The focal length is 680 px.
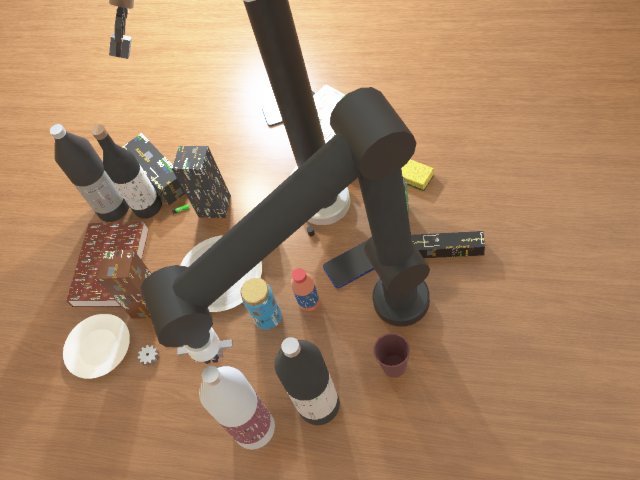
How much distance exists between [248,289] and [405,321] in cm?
33.9

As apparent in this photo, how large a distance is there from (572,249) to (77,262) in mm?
1158

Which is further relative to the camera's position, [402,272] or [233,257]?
[402,272]

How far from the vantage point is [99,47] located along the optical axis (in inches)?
83.50

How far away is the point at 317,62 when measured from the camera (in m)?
1.937

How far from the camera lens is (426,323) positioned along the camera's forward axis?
1470mm

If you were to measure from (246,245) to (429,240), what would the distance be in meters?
0.594

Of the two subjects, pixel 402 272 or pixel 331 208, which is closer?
pixel 402 272

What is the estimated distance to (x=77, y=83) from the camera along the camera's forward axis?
2049 mm

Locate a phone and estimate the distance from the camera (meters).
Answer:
(348, 266), 1.564 meters

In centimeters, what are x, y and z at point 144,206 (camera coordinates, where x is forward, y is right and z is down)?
(169.8, -43.7, -8.3)

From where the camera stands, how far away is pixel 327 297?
5.052ft

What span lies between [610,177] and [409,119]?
1.672 feet

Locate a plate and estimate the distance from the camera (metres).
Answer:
(96, 346), 1.562 metres

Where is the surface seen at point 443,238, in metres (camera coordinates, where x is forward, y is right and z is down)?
(1.529, 0.277, -0.003)

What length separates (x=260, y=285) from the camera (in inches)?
56.18

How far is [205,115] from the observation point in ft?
6.223

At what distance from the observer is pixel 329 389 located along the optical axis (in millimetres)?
1290

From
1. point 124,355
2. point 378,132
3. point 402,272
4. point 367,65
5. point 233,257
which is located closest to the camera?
point 378,132
